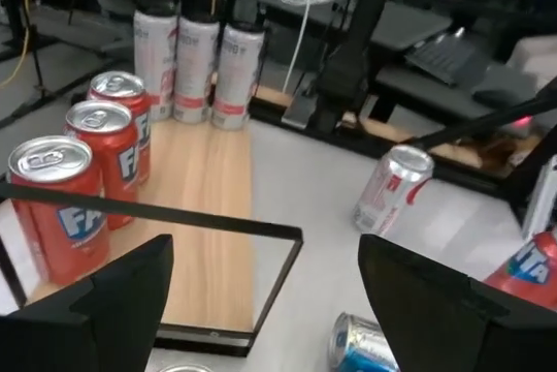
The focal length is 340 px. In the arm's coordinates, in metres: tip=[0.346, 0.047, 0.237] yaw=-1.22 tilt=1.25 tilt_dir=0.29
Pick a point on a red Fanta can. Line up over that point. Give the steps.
Red Fanta can: at (526, 277)
Going straight down, the gripper lands: below the picture
Error right in the picture ≈ 0.352 m
Error up in the picture ≈ 0.155 m
Picture right, in the arm's axes = (cos(yaw), sin(yaw)) = (cos(-1.22), sin(-1.22)) = (0.344, -0.939)
Picture up, in the arm's axes = (-sin(yaw), cos(yaw)) = (0.939, 0.344)
Move = error right × picture right + error up × picture up = 0.352 × (0.344, -0.939) + 0.155 × (0.939, 0.344) = (0.267, -0.277) m
New position = tip + move = (0.346, 0.047) + (0.267, -0.277) = (0.613, -0.230) m
Length of the move = √(0.267² + (-0.277)²) = 0.385 m
Lined up already (within 0.02 m)? 0.385 ≥ 0.02, so no
